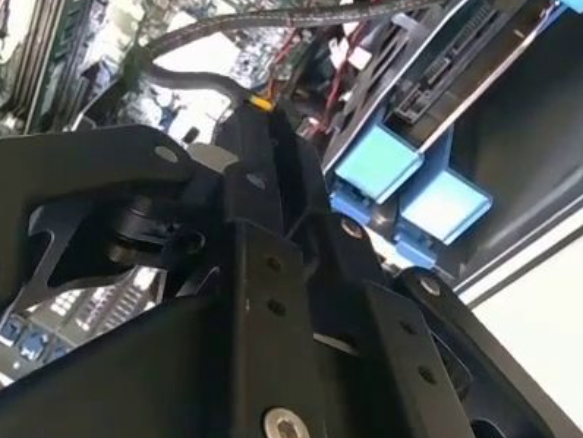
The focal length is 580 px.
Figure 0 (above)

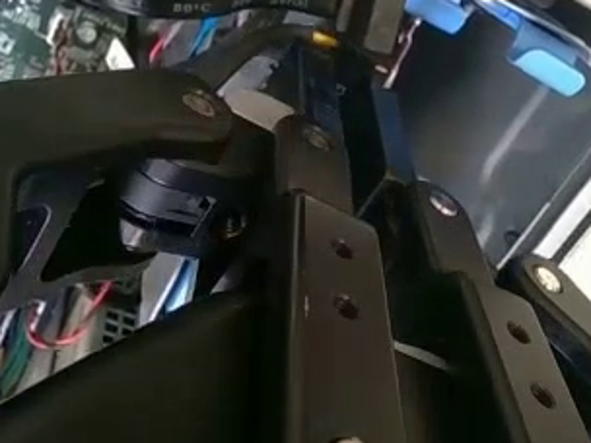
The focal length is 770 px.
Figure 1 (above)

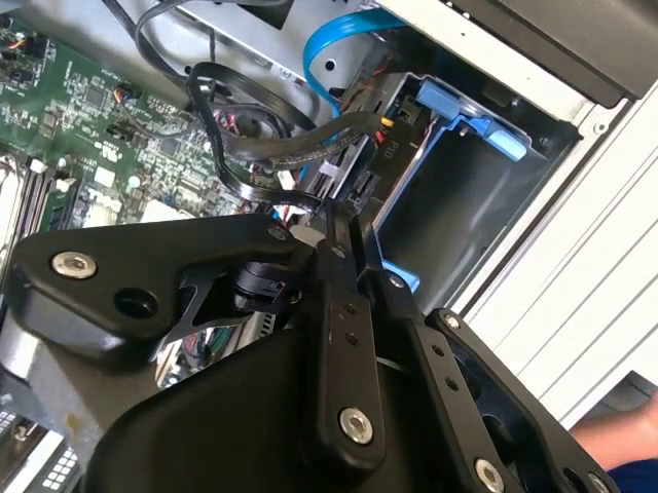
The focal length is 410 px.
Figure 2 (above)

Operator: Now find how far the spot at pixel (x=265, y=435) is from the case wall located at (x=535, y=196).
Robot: approx 13.8 cm
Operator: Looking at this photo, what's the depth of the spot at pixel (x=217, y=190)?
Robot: It's about 30.9 cm away.
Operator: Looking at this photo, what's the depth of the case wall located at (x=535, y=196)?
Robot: Depth: 15.8 cm.
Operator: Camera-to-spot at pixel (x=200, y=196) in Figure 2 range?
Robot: Roughly 31.2 cm.
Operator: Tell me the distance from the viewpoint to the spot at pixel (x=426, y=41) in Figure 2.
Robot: About 15.5 cm from the camera.
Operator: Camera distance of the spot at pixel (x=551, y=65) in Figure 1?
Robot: The depth is 15.3 cm.
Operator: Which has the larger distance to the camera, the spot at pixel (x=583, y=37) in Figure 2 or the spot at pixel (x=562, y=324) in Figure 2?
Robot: The spot at pixel (x=562, y=324) in Figure 2 is the more distant one.
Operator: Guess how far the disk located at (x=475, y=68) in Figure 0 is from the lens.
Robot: About 17.9 cm from the camera.
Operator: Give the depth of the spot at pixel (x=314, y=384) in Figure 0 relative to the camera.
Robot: About 8.0 cm.
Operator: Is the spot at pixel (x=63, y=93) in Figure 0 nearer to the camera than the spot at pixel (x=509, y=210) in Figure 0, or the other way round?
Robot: The spot at pixel (x=509, y=210) in Figure 0 is the nearer one.
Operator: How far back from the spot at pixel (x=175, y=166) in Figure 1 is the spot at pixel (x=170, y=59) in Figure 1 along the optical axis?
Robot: That's about 11.5 cm.
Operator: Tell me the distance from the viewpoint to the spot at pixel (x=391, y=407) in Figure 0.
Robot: It's 8.6 cm away.
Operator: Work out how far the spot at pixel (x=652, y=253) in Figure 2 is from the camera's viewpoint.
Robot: I'd estimate 34.7 cm.
